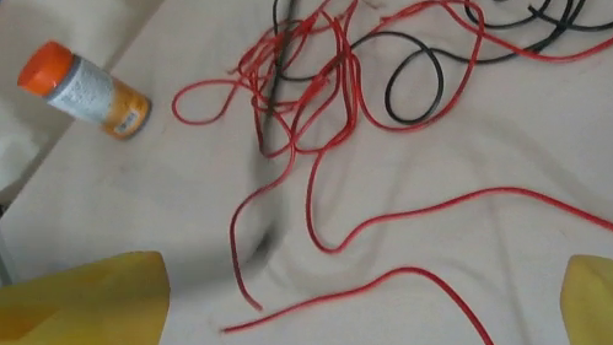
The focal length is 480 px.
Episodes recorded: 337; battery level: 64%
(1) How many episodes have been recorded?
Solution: 337 episodes have been recorded.
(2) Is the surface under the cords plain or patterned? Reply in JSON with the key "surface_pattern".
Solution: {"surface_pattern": "plain"}
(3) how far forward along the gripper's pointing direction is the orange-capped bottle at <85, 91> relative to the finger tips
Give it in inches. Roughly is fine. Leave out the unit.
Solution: 13
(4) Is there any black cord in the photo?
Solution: Yes, there is black cord near the top of the photo.
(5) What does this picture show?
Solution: Tangled red and black cords lie on a pale surface near a small bottle with an orange cap, with yellow gripper fingers at the lower edges.
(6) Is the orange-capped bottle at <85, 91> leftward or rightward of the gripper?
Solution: left
